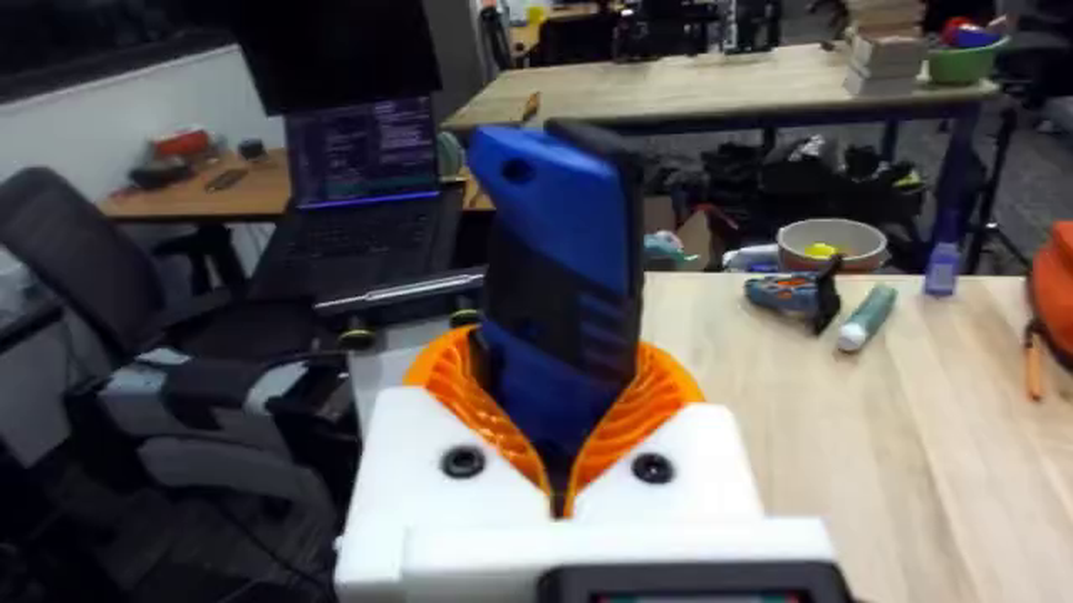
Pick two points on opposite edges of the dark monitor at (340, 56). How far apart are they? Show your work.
Real size: about 60.2 cm
Edges: (245, 56), (435, 56)
Size in the image = 435 - 245 = 190 px
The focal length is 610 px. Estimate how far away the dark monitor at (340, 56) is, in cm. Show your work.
Distance from the camera = focal length * real size / size in the image = 610 * 60.2 / 190 = 193.3 cm
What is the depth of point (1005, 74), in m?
3.781
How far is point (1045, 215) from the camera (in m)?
2.734
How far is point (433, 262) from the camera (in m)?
1.069
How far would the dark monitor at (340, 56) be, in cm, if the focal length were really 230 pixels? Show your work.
Distance from the camera = focal length * real size / size in the image = 230 * 60.2 / 190 = 72.9 cm
